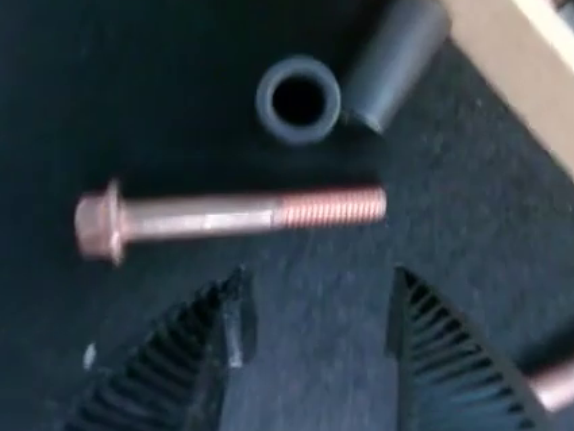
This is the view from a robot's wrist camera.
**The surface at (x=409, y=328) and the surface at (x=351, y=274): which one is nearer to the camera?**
The surface at (x=409, y=328).

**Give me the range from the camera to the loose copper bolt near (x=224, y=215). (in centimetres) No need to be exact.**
16 centimeters.

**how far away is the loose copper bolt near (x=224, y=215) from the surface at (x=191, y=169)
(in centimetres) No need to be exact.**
2 centimeters.

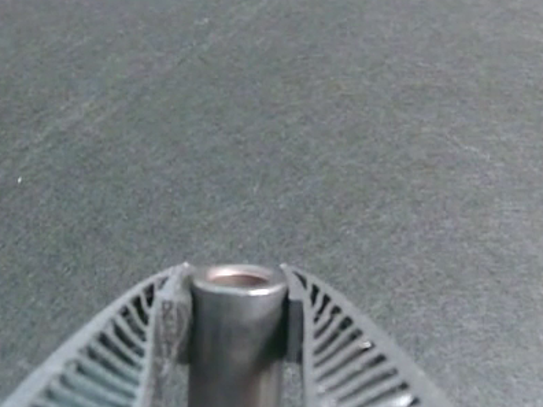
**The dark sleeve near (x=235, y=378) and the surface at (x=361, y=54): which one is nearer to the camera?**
The dark sleeve near (x=235, y=378).

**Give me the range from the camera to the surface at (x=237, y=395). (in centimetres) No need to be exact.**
12 centimeters.

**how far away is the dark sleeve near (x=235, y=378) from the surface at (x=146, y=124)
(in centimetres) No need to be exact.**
19 centimeters.

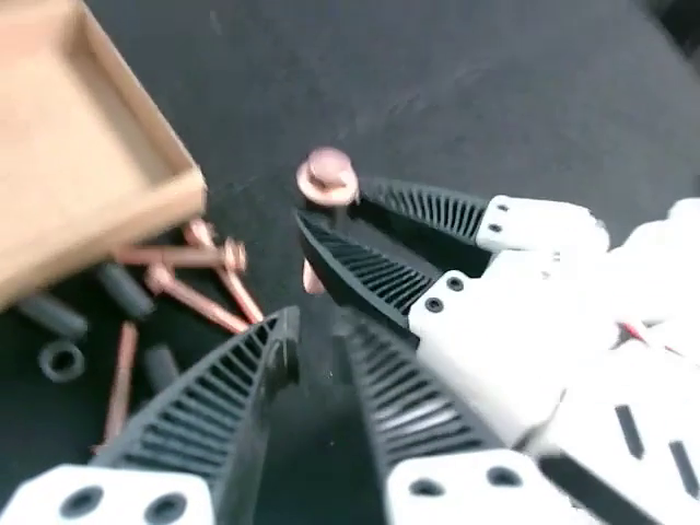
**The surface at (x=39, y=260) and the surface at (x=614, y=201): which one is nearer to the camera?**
The surface at (x=39, y=260).

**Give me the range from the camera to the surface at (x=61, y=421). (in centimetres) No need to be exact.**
27 centimeters.

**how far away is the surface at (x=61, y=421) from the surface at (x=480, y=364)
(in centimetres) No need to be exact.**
23 centimeters.

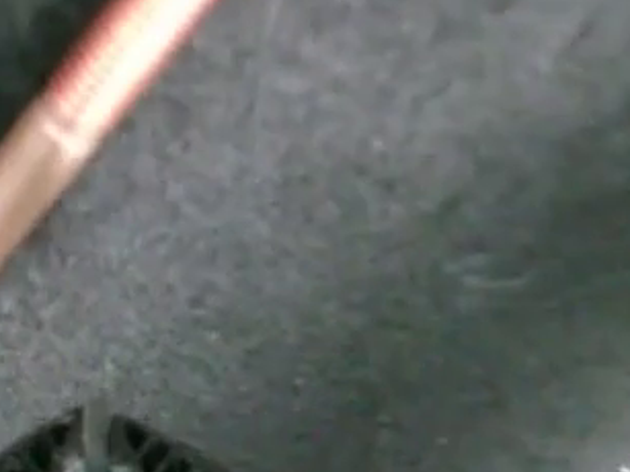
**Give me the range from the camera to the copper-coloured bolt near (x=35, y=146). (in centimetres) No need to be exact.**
11 centimeters.

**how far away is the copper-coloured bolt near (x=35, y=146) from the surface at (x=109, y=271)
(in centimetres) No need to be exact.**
3 centimeters.

